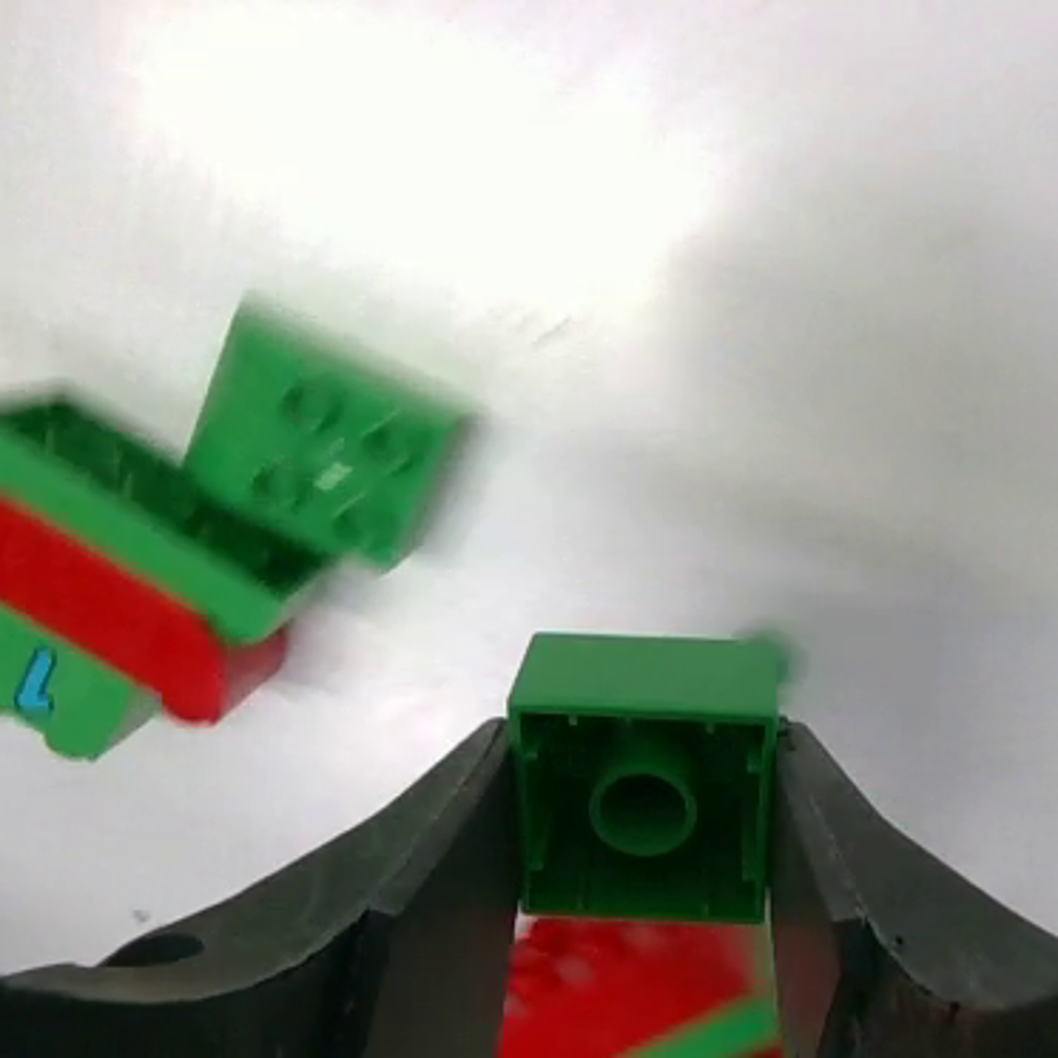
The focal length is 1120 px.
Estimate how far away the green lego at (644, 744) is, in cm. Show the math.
Physical size ~ 3.6 cm
Edges: (638, 915), (648, 637)
Size in pixels = sqrt((648 - 638)**2 + (915 - 637)**2) = 278 px
Distance from the camera = focal length * physical size / size in pixels = 1120 * 3.6 / 278 = 14.5 cm
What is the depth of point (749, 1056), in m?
0.220
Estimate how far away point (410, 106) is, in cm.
20.4
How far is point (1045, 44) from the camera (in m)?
0.196
